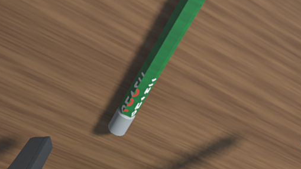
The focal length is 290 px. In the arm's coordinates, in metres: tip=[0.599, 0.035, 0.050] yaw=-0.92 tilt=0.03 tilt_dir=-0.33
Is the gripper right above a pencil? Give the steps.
Pencil: at (184, 13)
Spot straight below the gripper: (175, 114)
Offset right in the image ≈ 0.004 m
Offset up in the image ≈ 0.051 m
Image right, in the arm's axes = (cos(yaw), sin(yaw)) = (cos(-0.92), sin(-0.92)) = (0.606, -0.796)
Image up, in the arm's axes = (-sin(yaw), cos(yaw)) = (0.796, 0.606)
Move = offset right * image right + offset up * image up = 0.004 * (0.606, -0.796) + 0.051 * (0.796, 0.606) = (0.043, 0.028) m
Target = tip + move = (0.599, 0.035) + (0.043, 0.028) = (0.642, 0.063) m
Length of the move = sqrt(0.043^2 + 0.028^2) = 0.051 m
Lined up (within 0.02 m)? 0.051 >= 0.02, so no
